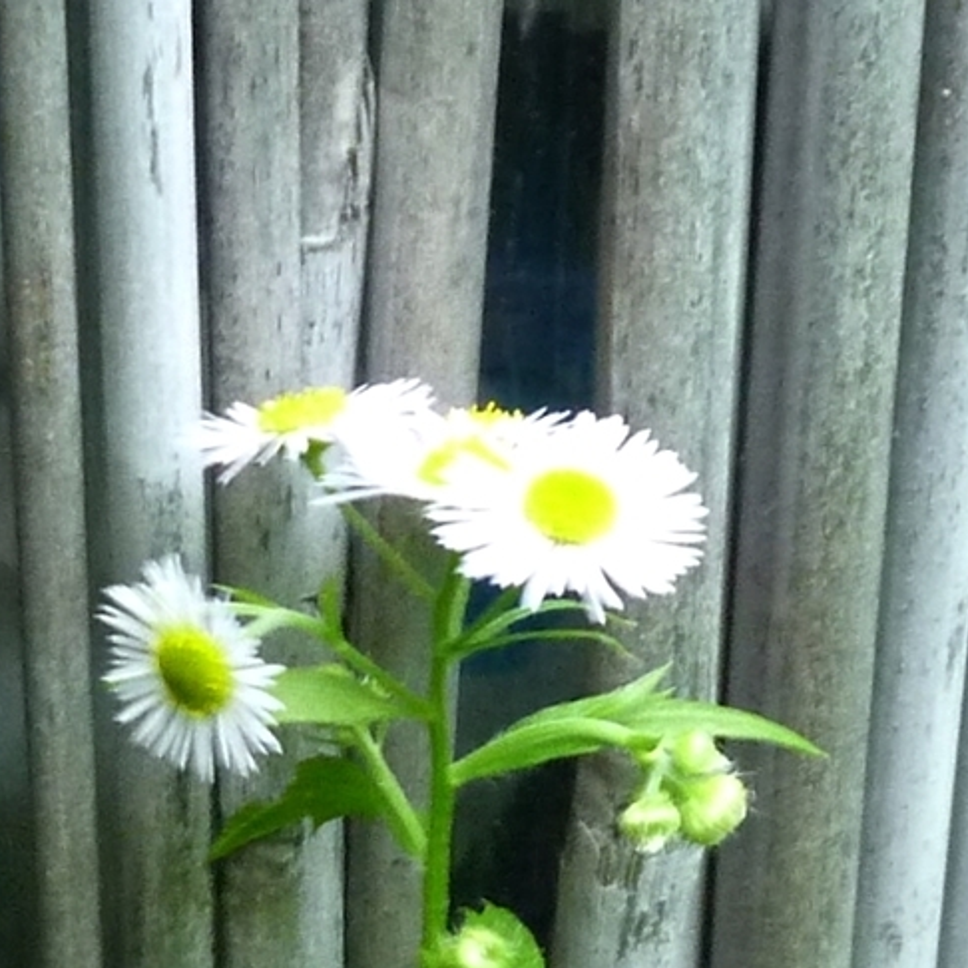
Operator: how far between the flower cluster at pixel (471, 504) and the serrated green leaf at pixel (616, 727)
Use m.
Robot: 0.019
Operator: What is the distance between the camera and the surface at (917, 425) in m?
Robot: 0.283
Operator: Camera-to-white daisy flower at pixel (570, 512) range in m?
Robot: 0.254
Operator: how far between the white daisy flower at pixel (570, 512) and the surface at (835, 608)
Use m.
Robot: 0.037
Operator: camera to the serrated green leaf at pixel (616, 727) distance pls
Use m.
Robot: 0.252
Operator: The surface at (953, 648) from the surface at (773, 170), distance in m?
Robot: 0.042
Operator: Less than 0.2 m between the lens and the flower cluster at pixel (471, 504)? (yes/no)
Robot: No.
